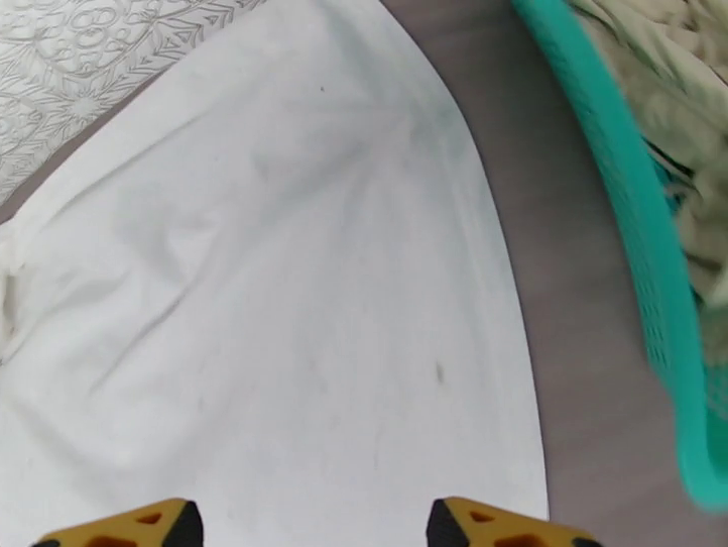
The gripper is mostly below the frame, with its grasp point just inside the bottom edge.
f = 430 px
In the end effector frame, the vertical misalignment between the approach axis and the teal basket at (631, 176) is 0.076 meters up.
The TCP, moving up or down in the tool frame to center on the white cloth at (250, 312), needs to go 0.034 meters down.
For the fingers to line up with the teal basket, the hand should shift 0.094 meters to the right.
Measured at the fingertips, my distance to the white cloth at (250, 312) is 0.180 meters.
